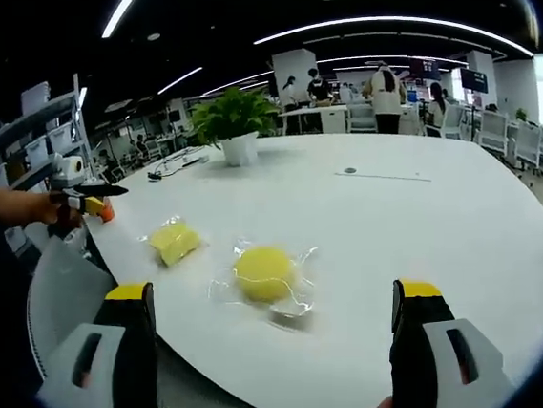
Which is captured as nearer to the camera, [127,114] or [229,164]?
[229,164]

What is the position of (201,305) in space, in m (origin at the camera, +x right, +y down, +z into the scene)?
(-0.102, 0.150, 0.257)

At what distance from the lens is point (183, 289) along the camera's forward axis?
0.289m

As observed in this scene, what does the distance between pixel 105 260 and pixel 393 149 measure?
104.4cm

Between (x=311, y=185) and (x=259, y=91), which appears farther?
(x=259, y=91)

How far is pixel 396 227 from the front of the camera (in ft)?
1.025

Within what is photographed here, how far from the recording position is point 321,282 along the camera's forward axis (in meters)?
0.260

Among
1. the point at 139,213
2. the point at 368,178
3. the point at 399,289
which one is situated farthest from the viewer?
the point at 139,213

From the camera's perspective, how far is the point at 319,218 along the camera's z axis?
0.396 meters

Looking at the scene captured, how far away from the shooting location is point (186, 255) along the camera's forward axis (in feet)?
1.207

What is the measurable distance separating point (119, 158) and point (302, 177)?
638.9cm

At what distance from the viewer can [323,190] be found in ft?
1.627

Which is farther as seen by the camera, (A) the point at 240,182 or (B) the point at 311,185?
(A) the point at 240,182

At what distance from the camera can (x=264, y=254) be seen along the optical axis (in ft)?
0.905

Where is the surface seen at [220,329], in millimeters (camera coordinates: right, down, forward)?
(-65, 163, 219)

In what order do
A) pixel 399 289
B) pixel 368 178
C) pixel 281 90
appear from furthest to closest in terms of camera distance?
1. pixel 281 90
2. pixel 368 178
3. pixel 399 289

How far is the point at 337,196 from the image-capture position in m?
0.456

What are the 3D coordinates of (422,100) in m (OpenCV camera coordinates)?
(2.235, -1.500, 2.056)

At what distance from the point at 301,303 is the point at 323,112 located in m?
3.159

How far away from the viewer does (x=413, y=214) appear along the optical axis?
328mm

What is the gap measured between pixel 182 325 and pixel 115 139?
6.600 meters

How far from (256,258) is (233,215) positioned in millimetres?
221

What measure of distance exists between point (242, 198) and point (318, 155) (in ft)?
1.257
